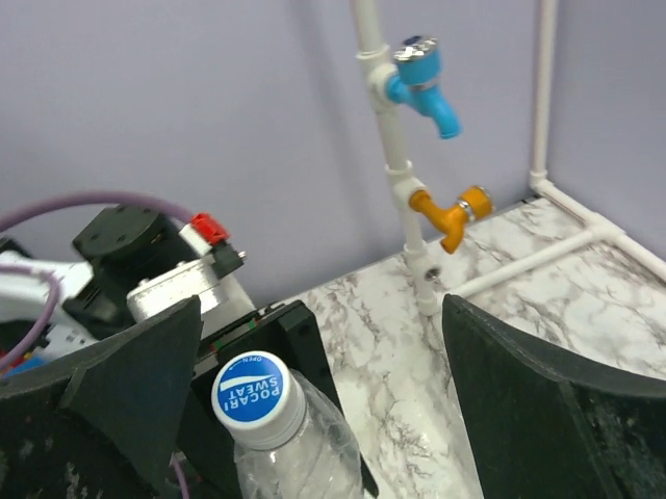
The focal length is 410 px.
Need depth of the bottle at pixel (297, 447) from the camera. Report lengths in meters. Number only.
0.148
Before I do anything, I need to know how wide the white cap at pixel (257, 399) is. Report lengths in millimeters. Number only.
27
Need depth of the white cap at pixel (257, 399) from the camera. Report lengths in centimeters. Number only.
13.7
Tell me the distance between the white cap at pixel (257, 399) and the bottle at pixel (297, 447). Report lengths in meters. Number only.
0.028
